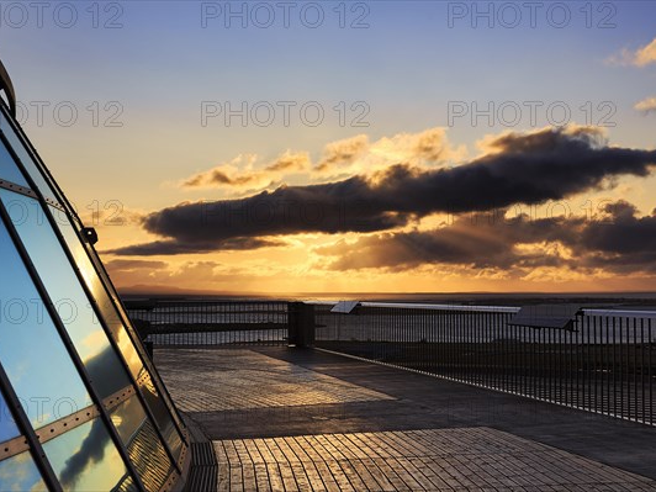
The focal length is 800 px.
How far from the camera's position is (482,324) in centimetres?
1543

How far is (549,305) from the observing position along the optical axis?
40.9ft

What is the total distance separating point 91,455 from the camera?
177 inches

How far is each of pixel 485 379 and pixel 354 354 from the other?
6.58m

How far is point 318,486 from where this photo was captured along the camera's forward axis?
7.34 meters

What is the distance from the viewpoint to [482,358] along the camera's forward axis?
15868 mm

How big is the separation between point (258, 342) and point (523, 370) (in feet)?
44.7

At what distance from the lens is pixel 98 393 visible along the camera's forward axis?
4962 mm

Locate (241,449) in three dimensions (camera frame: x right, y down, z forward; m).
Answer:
(-0.99, 2.32, 9.06)

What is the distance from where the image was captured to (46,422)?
13.5 feet

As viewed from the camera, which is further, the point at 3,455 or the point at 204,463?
the point at 204,463

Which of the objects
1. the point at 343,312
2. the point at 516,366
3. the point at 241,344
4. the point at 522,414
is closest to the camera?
the point at 522,414

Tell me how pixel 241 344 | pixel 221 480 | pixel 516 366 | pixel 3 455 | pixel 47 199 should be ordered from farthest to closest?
pixel 241 344 > pixel 516 366 > pixel 221 480 > pixel 47 199 > pixel 3 455

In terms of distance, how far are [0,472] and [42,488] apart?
272mm

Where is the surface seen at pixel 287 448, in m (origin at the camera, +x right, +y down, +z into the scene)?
(-0.46, 2.32, 9.12)

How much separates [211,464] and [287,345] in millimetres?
16867

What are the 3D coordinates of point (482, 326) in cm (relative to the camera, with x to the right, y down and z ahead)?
(300, 156, 1545)

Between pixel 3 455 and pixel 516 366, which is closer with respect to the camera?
pixel 3 455

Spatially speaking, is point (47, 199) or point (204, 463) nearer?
point (47, 199)

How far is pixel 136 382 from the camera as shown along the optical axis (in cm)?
614

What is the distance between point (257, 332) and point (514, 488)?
4056cm

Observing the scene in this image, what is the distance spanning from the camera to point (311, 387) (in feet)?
48.3

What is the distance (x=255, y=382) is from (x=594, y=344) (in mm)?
6577
